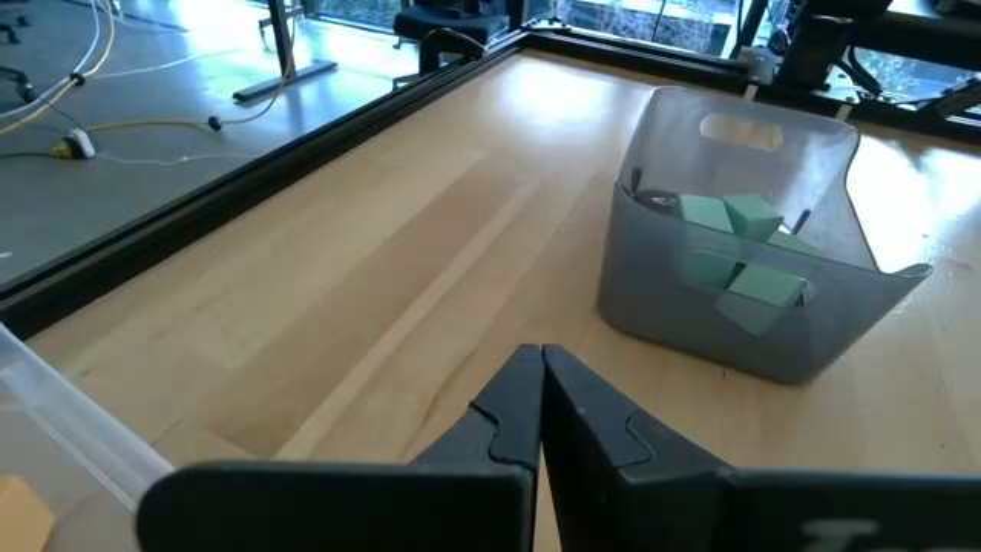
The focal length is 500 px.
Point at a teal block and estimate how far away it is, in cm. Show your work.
Location: (754, 216)
Edges: (730, 217), (782, 217)
Apparent size = 782 - 730 = 52 px
Real size ≈ 3.3 cm
Distance from the camera = focal length · real size / apparent size = 500 · 3.3 / 52 = 31.7 cm
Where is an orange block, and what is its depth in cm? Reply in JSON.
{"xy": [28, 529], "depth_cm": 16.7}
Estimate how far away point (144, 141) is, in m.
2.248
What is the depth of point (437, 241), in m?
0.337
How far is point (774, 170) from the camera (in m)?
0.373
